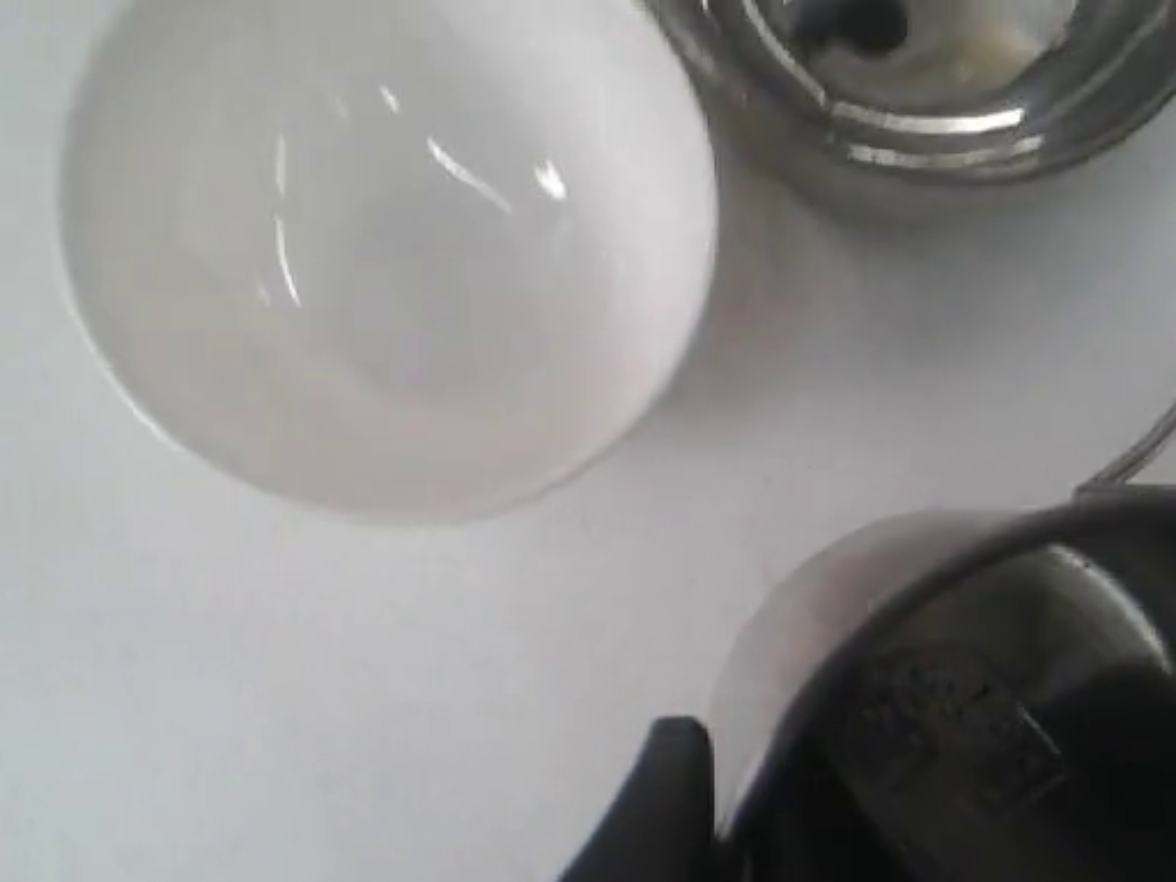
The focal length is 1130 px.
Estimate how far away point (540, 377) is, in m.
0.251
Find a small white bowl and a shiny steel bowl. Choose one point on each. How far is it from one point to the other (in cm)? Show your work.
Small white bowl: pixel (387, 242), depth ≈ 25.0 cm
Shiny steel bowl: pixel (961, 95), depth ≈ 22.7 cm
Gap in the image plane ≈ 12.4 cm
Depth gap = 25.0 - 22.7 = 2.3 cm
Straight-line distance = sqrt(gap in the image plane^2 + depth gap^2) = sqrt(12.4^2 + 2.3^2) = 12.6 cm
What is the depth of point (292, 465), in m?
0.200
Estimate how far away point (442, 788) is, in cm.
23.7
